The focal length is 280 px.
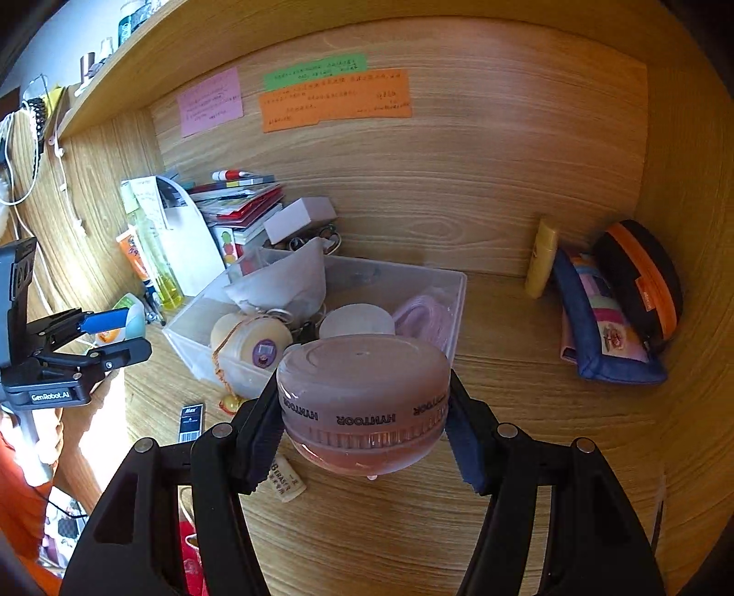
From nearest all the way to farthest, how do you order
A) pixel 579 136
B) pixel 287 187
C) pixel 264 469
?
pixel 264 469
pixel 579 136
pixel 287 187

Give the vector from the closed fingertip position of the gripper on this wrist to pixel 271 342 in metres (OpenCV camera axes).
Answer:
(-0.084, -0.001, 0.120)

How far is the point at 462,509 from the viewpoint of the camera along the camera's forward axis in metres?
0.157

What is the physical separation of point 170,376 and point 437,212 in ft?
1.302

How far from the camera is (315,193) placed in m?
0.379

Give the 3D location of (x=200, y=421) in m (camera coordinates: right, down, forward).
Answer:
(-0.156, 0.113, 0.225)

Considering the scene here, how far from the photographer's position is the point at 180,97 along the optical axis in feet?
1.007

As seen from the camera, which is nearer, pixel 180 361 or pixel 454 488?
pixel 454 488

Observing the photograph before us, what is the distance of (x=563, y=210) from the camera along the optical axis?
280mm

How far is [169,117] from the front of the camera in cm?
33.6

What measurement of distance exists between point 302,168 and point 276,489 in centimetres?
38.0

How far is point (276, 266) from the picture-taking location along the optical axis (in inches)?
10.25

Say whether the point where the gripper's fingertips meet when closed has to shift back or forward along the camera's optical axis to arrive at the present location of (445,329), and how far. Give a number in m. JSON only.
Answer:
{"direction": "forward", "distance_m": 0.093}

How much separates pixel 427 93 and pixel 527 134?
125 millimetres

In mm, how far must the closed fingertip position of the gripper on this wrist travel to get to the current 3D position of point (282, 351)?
152

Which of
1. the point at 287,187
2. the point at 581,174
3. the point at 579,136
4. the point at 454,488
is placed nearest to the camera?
the point at 454,488

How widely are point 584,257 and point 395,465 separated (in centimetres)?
33.8

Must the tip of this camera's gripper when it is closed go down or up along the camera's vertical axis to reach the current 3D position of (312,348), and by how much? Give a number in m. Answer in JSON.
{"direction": "up", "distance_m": 0.020}

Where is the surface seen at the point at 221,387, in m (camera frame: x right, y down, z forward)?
(-0.150, 0.088, 0.266)

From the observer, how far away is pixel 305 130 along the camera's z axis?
1.056 feet

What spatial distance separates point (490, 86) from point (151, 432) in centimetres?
53.1

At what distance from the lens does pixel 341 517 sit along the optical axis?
163 mm

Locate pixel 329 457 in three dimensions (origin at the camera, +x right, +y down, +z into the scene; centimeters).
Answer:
(-1.0, 4.6, 7.5)

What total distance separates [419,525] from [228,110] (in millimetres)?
536

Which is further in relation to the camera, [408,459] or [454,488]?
[454,488]

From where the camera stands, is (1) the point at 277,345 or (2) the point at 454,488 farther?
(1) the point at 277,345

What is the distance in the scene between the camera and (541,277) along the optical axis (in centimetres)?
29.4
